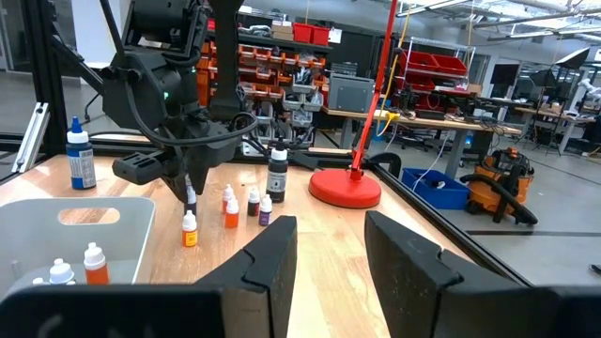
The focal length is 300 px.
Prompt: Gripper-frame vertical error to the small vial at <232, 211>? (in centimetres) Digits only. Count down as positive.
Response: 15.4

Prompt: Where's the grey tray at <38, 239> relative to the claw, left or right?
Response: left

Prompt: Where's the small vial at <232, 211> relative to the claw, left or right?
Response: left

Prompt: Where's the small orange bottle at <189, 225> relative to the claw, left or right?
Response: left

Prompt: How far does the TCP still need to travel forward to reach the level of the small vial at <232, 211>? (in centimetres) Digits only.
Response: 29.9

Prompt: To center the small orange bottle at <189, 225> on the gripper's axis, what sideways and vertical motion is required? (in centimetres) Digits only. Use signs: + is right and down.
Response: (-15.4, 14.3)

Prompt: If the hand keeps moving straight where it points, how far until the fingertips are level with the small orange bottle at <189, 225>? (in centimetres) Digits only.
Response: 23.9

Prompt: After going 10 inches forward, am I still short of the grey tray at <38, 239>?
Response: no

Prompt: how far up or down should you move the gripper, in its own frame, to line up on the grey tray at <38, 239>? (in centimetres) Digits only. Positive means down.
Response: 12.3

